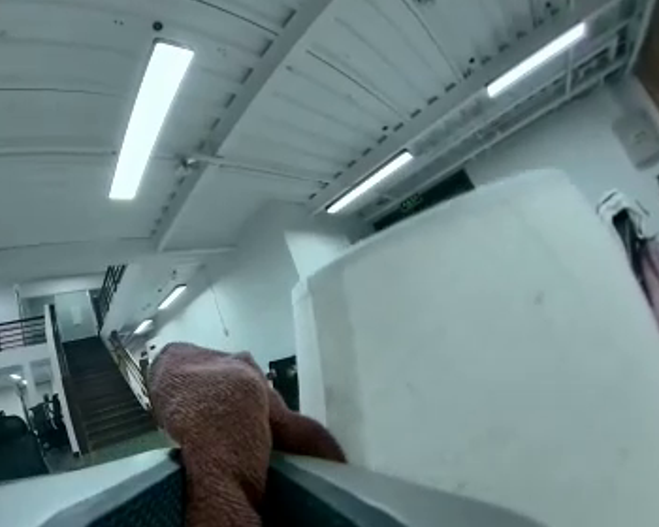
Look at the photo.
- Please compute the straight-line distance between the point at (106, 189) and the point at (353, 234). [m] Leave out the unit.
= 3.51
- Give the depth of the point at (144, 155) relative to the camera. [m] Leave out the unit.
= 1.47
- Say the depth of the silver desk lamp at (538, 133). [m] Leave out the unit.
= Not in frame.
